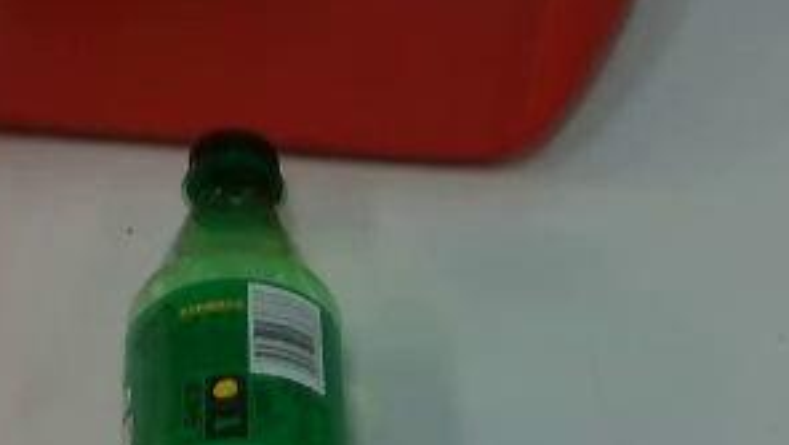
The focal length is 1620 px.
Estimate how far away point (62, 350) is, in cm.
52.3
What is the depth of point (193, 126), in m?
0.58
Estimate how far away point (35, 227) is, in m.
0.56
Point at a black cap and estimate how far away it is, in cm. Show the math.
Pixel: (230, 161)
Edges: (191, 165), (278, 168)
Apparent size = sqrt((278 - 191)**2 + (168 - 165)**2) = 87 px
Physical size ~ 2.8 cm
Depth = focal length * physical size / apparent size = 1620 * 2.8 / 87 = 52.1 cm
